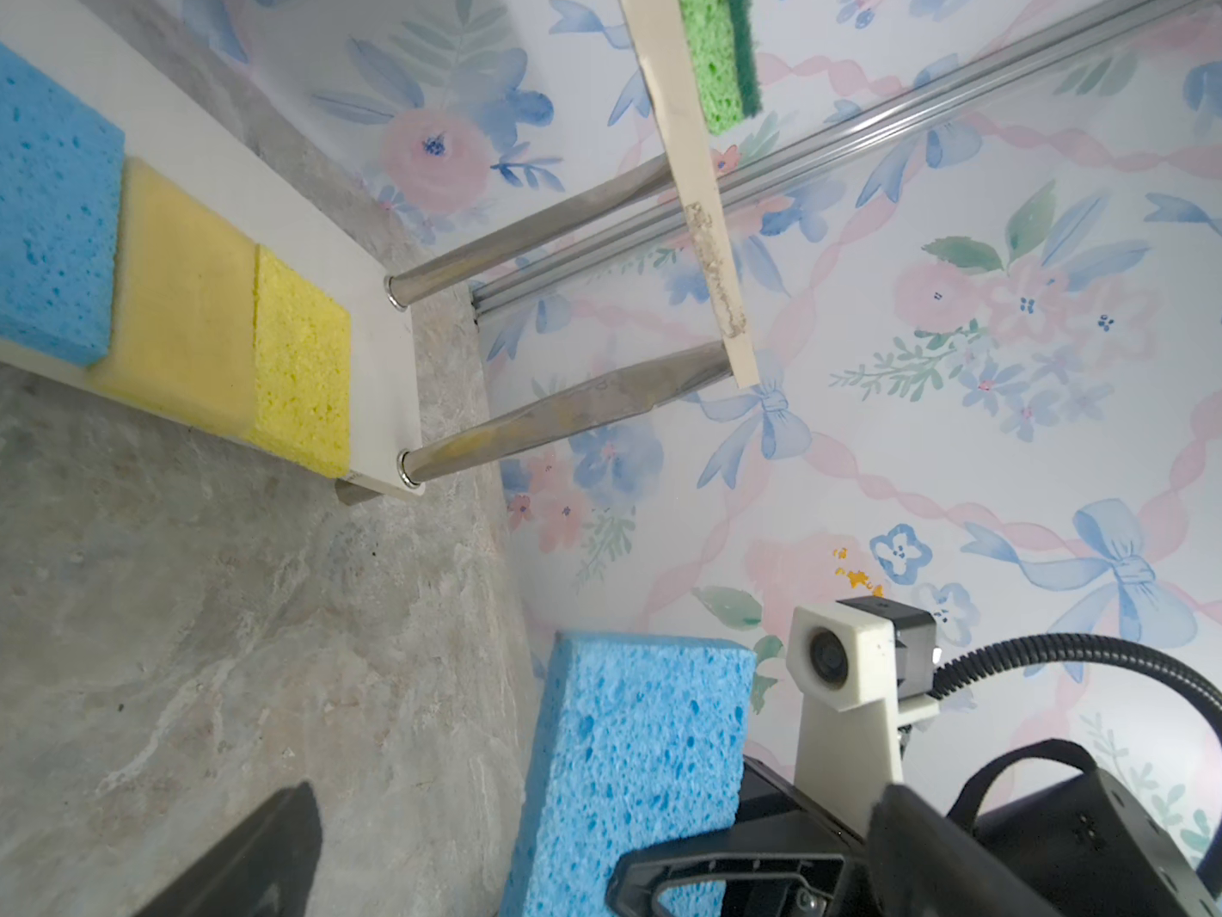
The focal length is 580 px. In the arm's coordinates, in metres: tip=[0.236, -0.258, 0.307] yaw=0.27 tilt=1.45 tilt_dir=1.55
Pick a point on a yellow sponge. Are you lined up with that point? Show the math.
Yellow sponge: pixel (174, 366)
Where the gripper would land if lowered vertically: left of the picture
Error right in the picture ≈ -0.028 m (measured parallel to the ground, though from here the point appears right of the landing spot)
Error up in the picture ≈ 0.209 m
Picture right, in the arm's axes = (cos(yaw), sin(yaw)) = (cos(0.27), sin(0.27)) = (0.964, 0.267)
Picture up, in the arm's axes = (-sin(yaw), cos(yaw)) = (-0.267, 0.964)
Move = error right × picture right + error up × picture up = -0.028 × (0.964, 0.267) + 0.209 × (-0.267, 0.964) = (-0.083, 0.194) m
New position = tip + move = (0.236, -0.258) + (-0.083, 0.194) = (0.153, -0.064) m
Distance to move = √((-0.083)² + 0.194²) = 0.211 m
Lined up (within 0.02 m)? 0.211 ≥ 0.02, so no
